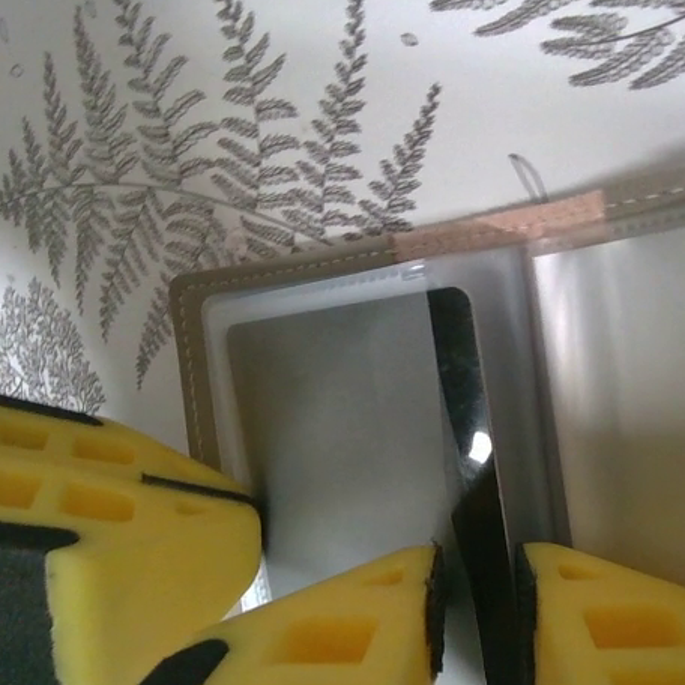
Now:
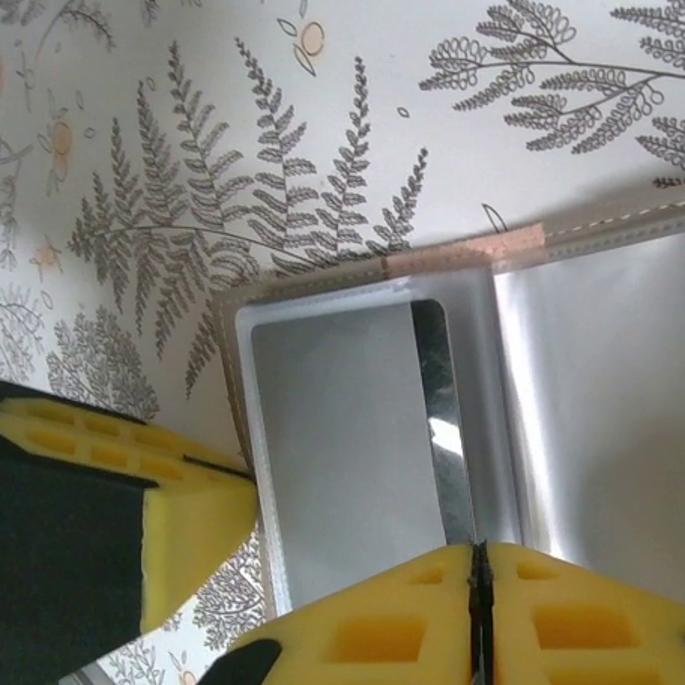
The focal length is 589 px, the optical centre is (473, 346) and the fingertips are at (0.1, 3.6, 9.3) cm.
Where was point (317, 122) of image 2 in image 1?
[299, 53]
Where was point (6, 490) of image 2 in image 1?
out of view
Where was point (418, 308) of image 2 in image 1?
[436, 299]
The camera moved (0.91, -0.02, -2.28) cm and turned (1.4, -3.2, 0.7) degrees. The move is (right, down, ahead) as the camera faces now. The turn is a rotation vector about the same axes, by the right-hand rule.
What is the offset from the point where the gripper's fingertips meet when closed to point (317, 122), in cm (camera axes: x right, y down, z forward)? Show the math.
Same point in image 1: (299, 53)
Lens distortion: small
With the camera's turn undone = (299, 53) rotated by (-1.4, 3.2, -0.7) degrees = (333, 77)
Disparity in y = 77 - 122 = -45 px
Pixels from centre = 77 - 346 = -269 px
Depth = (focal length × move down - pixels from centre × move ahead) / disparity = (589 × (-0.02) - (-269) × (-2.28)) / (-45) = (-11.78 - 613.32) / (-45) = -625.1 / (-45) = 13.9 cm
Right of the camera = (x - centre x) × depth / focal length = (317 - 473) × 13.9 / 589 = -3.7 cm
Down from the camera = (y - centre y) × depth / focal length = (122 - 346) × 13.9 / 589 = -5.3 cm
Offset = (right, down, depth) - fingertips = (-3.7, -5.3, 13.9) - (0.1, 3.6, 9.3) = (-3.8, -8.9, 4.6) cm
Between the fingers? no
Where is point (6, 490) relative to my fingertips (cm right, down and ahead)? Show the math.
Same point in image 1: out of view, so can't triangulate
Estimated depth ≈ 11.0 cm
Right of the camera ≈ -8.9 cm
Down from the camera ≈ 2.7 cm
Offset = (right, down, depth) - fingertips = (-8.9, 2.7, 11.0) - (0.1, 3.6, 9.3) = (-9.0, -0.9, 1.7) cm
Between the fingers? no
